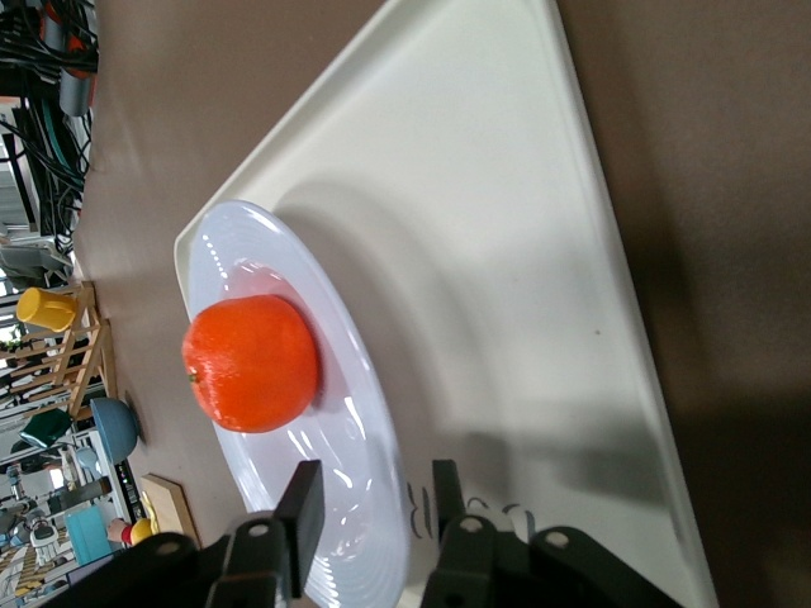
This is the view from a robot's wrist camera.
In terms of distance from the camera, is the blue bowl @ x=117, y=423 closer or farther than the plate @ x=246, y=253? farther
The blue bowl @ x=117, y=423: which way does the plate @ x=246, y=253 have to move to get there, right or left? left
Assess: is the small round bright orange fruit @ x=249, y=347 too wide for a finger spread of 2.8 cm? yes
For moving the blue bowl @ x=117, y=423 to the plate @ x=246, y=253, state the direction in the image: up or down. up
